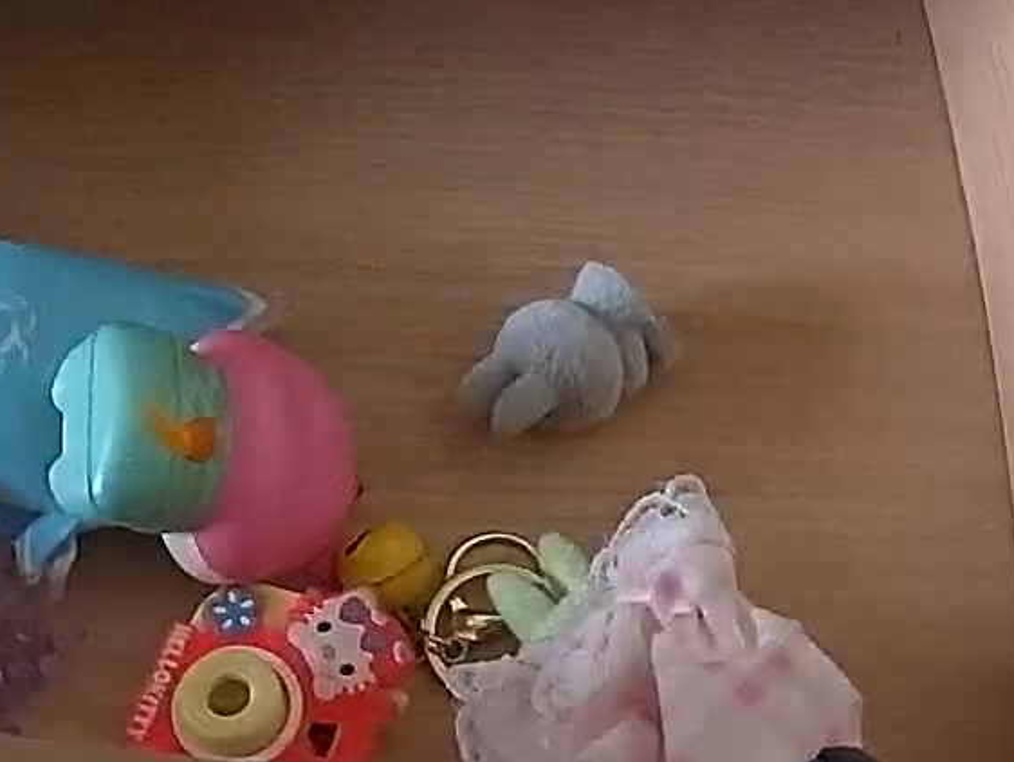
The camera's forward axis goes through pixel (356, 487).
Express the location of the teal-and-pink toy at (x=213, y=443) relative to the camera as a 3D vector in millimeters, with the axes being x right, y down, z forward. -28, -2, 261
